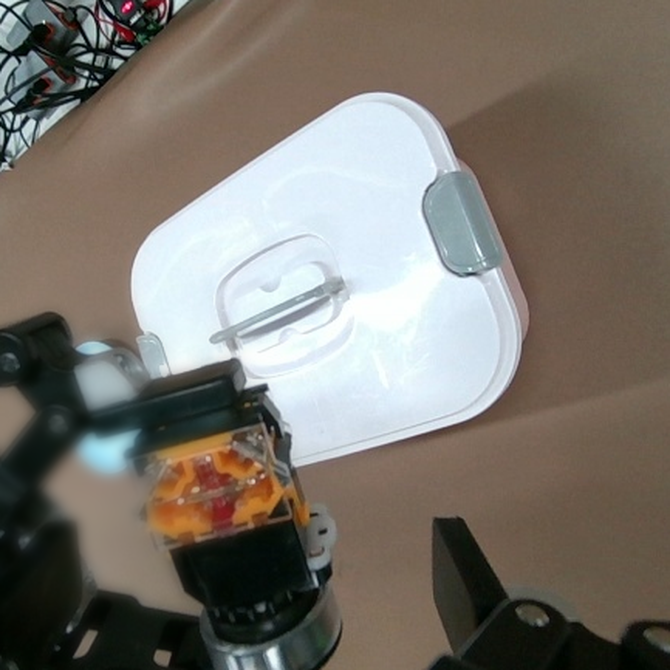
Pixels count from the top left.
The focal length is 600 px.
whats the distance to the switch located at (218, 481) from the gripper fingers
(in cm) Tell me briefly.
roughly 1.9 centimetres

